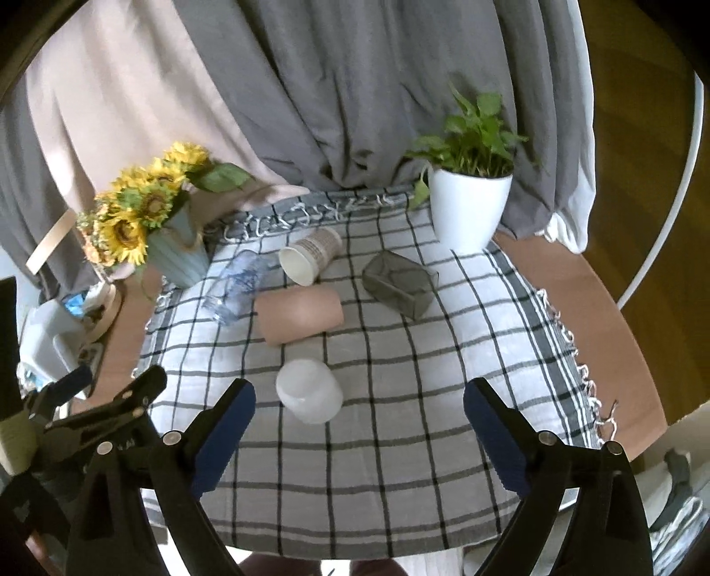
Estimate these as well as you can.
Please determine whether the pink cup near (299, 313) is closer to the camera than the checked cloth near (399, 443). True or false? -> False.
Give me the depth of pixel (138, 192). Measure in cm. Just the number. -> 29.8
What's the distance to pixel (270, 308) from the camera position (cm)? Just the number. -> 33.5
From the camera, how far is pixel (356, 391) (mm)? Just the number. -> 325
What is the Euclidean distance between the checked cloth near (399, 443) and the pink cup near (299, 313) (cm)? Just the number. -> 19.8
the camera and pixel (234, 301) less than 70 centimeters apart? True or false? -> True.
